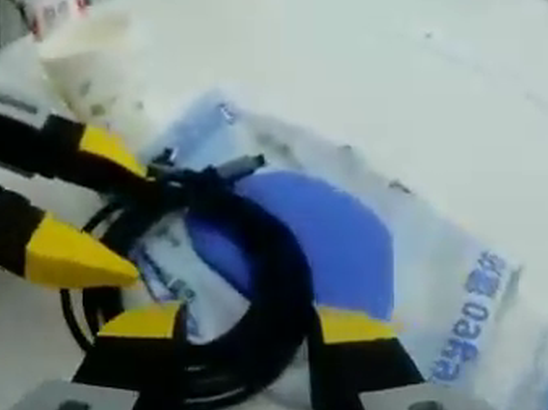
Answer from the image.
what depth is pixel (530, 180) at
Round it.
It's about 19 centimeters away.
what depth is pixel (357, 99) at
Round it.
It's about 25 centimeters away.
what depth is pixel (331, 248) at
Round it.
It's about 16 centimeters away.
